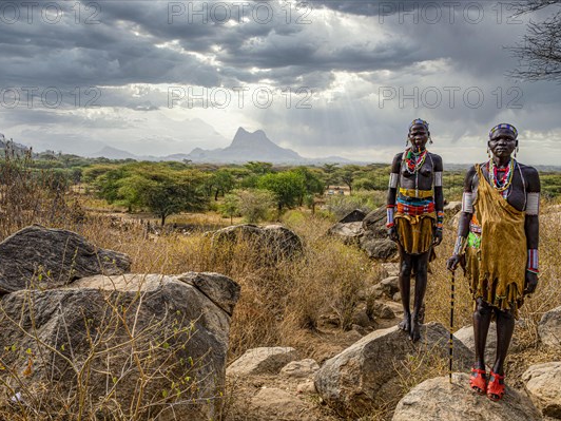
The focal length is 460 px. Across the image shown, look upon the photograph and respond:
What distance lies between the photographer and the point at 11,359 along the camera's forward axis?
358 cm

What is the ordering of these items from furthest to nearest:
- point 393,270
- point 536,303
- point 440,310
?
point 393,270, point 440,310, point 536,303

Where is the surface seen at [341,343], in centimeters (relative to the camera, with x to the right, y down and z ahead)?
(110, 240, 839)

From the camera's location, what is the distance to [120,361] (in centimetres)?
346

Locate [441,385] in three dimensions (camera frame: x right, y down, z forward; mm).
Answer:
(1242, 1353, 3601)

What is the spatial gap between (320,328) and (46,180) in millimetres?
5782

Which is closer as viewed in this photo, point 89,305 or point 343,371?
point 89,305

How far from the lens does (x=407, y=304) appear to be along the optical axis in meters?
4.71

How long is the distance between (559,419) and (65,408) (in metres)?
4.10

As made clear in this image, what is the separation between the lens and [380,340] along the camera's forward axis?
14.9 feet

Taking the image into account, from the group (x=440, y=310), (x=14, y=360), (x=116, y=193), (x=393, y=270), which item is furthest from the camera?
(x=116, y=193)

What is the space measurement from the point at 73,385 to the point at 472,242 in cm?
315

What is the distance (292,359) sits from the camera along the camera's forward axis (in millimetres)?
5961

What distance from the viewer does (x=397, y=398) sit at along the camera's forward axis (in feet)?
14.1

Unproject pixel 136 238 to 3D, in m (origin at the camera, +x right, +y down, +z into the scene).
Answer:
(-2.65, 0.52, 8.45)

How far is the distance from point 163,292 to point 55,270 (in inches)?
53.6

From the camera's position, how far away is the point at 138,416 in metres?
3.08

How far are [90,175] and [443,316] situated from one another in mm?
44316

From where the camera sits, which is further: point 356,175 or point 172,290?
point 356,175

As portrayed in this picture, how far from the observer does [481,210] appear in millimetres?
3489

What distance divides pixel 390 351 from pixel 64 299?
9.84 ft

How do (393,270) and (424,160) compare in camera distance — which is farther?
(393,270)

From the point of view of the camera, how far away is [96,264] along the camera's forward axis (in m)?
4.94
